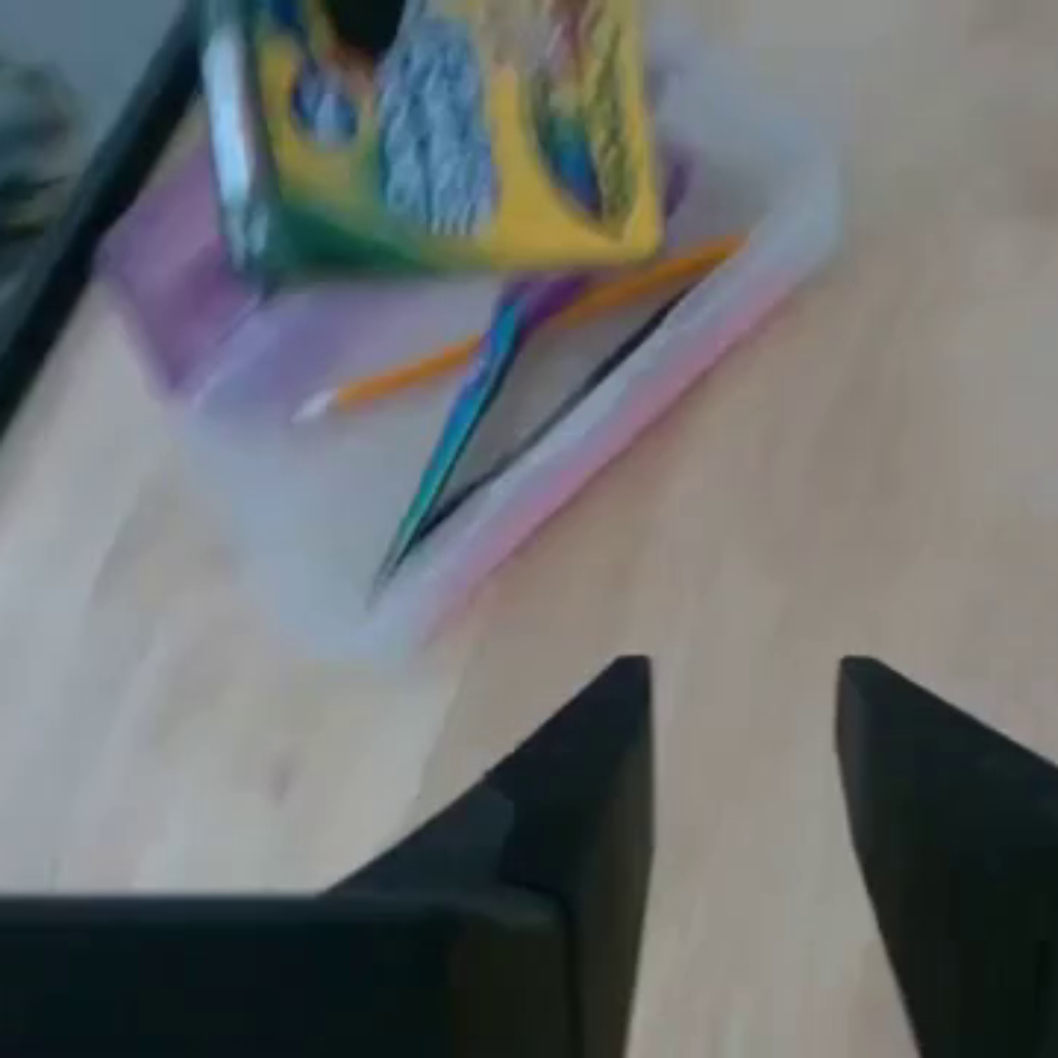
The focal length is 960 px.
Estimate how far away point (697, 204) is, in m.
0.324
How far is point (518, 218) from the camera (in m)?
0.230
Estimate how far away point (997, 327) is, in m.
0.271
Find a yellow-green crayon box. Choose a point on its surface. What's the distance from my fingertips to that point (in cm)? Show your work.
Where the fingertips would meet: at (750, 704), depth: about 11.0 cm
Yellow-green crayon box: at (451, 157), depth: about 21.9 cm
Forward = object depth - fingertip depth = 21.9 - 11.0 = 10.9 cm
Right of the fingertips: about -5.9 cm
Down from the fingertips: about -10.7 cm
Distance = sqrt(forward^2 + right^2 + down^2) = sqrt(10.9^2 + (-5.9)^2 + (-10.7)^2) = 16.4 cm
